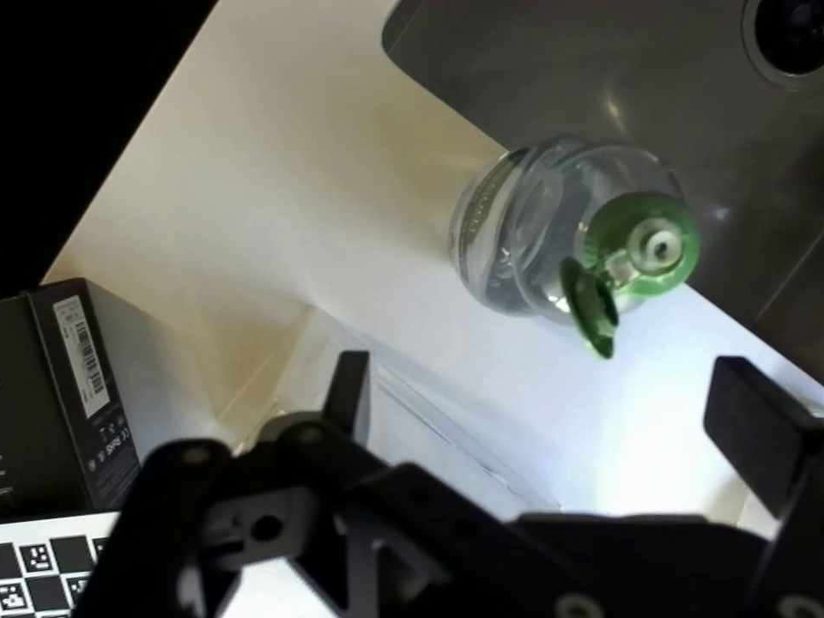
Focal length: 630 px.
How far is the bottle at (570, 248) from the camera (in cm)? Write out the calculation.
True span ≈ 6.4 cm
Opposite edges: (541, 316), (615, 145)
Span in pixels = √((615 − 541)² + (316 − 145)²) = 186 px
Depth = focal length × true span ÷ span in pixels = 630 × 6.4 ÷ 186 = 21.7 cm
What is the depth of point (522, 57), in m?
0.542
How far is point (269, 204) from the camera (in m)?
0.379
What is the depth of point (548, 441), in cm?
42.4
